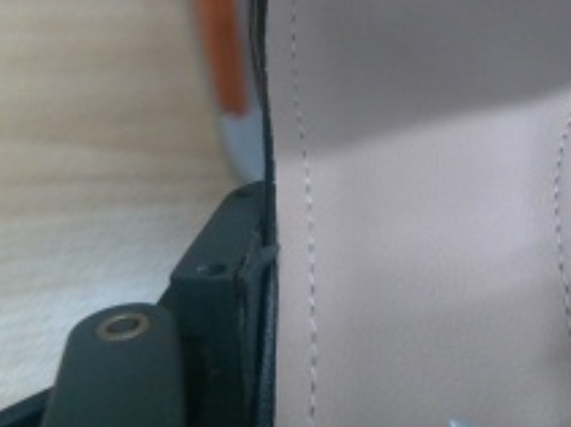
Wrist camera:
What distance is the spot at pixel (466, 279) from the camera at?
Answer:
About 3.1 in
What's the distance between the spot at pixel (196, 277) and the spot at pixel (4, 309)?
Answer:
About 3.9 in
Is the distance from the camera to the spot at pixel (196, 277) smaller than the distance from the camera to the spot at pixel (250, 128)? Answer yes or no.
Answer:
Yes
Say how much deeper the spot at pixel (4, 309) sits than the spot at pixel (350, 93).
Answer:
About 2.6 in
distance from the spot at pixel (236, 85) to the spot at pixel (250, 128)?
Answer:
About 0.5 in
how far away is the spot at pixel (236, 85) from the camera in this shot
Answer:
About 6.7 in
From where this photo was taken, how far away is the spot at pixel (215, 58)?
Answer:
About 6.5 in
